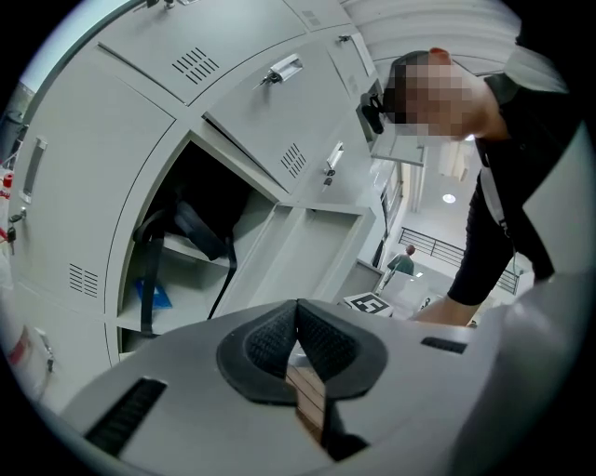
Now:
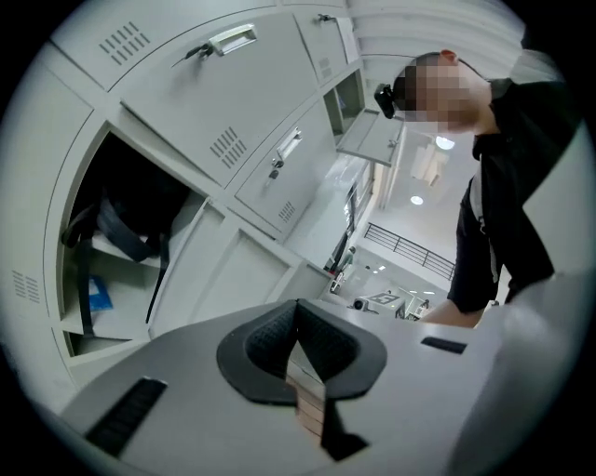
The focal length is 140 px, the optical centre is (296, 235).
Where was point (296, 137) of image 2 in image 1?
[340, 148]
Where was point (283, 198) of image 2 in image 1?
[332, 203]
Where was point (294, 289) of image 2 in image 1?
[346, 288]
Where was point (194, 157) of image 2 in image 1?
[269, 167]
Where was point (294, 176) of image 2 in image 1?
[341, 183]
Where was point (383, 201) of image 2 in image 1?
[414, 203]
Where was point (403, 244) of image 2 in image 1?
[440, 246]
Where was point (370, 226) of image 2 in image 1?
[403, 231]
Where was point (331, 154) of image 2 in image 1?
[367, 161]
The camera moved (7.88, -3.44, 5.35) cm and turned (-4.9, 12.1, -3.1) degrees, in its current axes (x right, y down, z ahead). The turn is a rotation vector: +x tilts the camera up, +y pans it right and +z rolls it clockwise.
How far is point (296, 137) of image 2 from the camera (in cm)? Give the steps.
In image 1: (340, 148)
Lens distortion: too large to triangulate
Depth by eye ≈ 37.7 cm
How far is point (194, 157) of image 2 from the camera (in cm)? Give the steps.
In image 1: (269, 167)
Lens distortion: too large to triangulate
Depth by eye ≈ 20.4 cm
